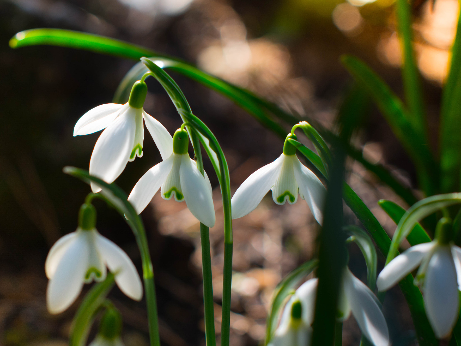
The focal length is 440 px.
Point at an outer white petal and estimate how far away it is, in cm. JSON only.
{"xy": [441, 292], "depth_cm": 9.9}
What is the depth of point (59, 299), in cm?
10.5
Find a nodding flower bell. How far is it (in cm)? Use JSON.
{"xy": [435, 275], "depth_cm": 10.1}
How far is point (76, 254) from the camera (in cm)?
10.8
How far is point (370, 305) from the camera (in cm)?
10.4
